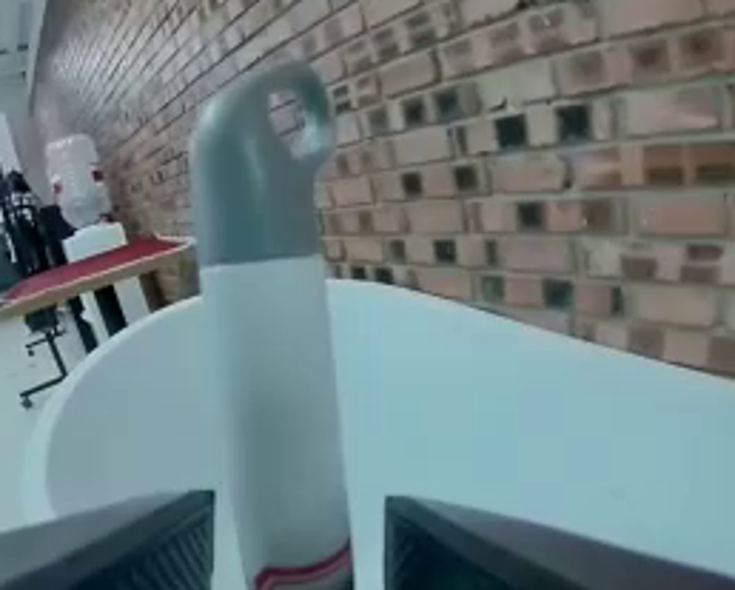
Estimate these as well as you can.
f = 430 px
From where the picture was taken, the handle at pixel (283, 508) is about 73 millimetres away.
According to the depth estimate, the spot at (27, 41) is 3133 millimetres from the camera.
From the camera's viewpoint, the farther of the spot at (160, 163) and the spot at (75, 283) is the spot at (160, 163).
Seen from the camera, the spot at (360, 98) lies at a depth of 729 millimetres.
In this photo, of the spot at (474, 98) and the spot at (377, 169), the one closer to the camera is the spot at (474, 98).
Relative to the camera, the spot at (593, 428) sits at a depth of 561 millimetres.
